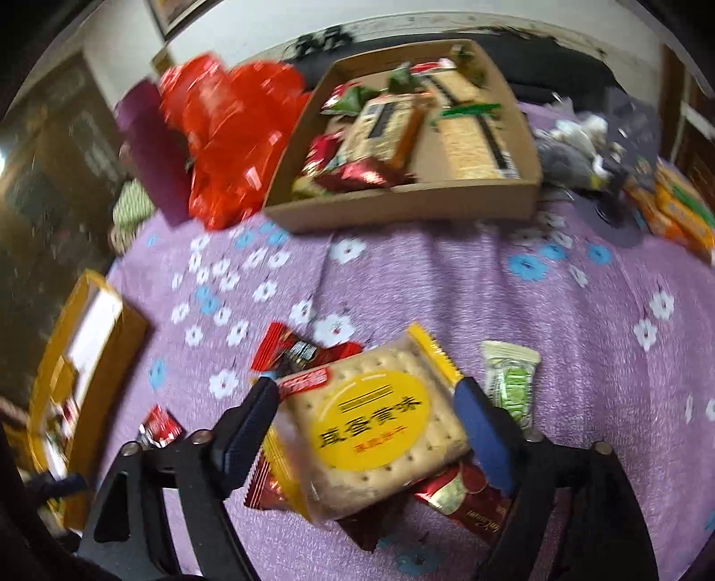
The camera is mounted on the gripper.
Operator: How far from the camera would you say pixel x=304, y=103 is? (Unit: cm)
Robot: About 25.5 cm.
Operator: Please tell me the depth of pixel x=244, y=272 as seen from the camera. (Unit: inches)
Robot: About 8.5 in.
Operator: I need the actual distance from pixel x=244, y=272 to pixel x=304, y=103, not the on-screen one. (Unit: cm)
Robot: About 21.8 cm.
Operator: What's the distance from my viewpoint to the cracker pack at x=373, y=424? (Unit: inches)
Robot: About 4.3 in.
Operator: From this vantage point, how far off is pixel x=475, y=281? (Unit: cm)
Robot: About 15.9 cm.
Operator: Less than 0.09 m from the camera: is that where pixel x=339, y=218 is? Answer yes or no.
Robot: No.
